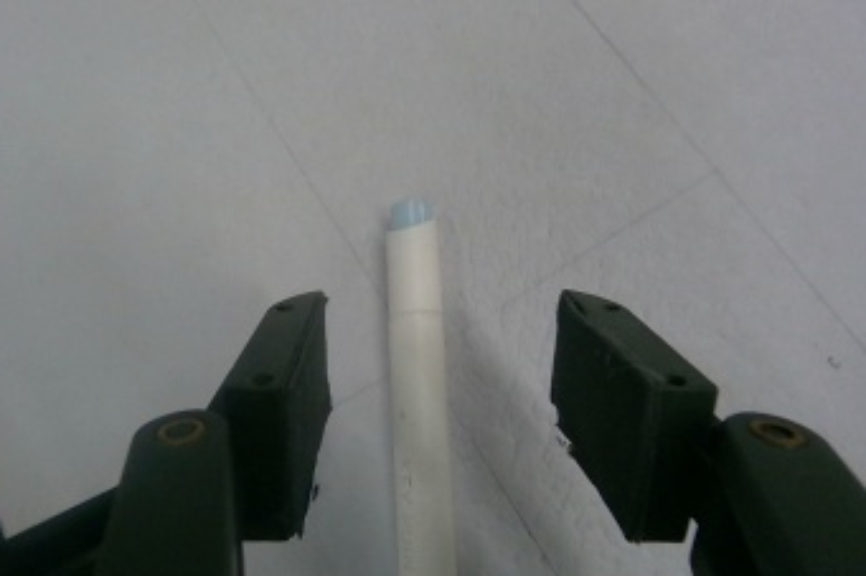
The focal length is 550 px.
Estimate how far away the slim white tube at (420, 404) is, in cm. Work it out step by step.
Actual size: about 1.3 cm
Edges: (391, 406), (445, 404)
Apparent size = sqrt((445 - 391)^2 + (406 - 404)^2) = 54 px
Distance = focal length * actual size / apparent size = 550 * 1.3 / 54 = 13.2 cm
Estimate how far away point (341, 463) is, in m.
0.133
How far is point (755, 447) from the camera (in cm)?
6.4
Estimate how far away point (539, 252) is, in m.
0.142
